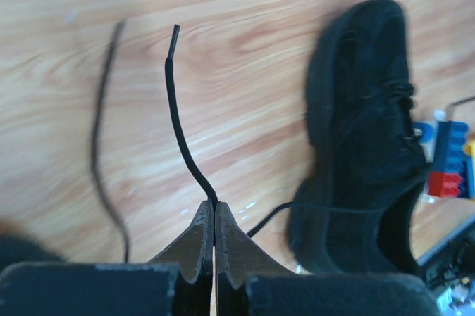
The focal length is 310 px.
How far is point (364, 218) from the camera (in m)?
0.262
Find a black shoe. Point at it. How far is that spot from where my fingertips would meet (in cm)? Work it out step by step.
Where the fingertips would meet: at (214, 207), depth ≈ 14.9 cm
Black shoe: at (371, 174), depth ≈ 26.1 cm
Ahead = object depth - fingertip depth = 26.1 - 14.9 = 11.2 cm
Right of the fingertips ≈ 13.3 cm
Down from the fingertips ≈ -1.5 cm
Total distance = sqrt(ahead^2 + right^2 + down^2) = sqrt(11.2^2 + 13.3^2 + (-1.5)^2) = 17.5 cm
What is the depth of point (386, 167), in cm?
25.6
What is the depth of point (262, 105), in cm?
29.6
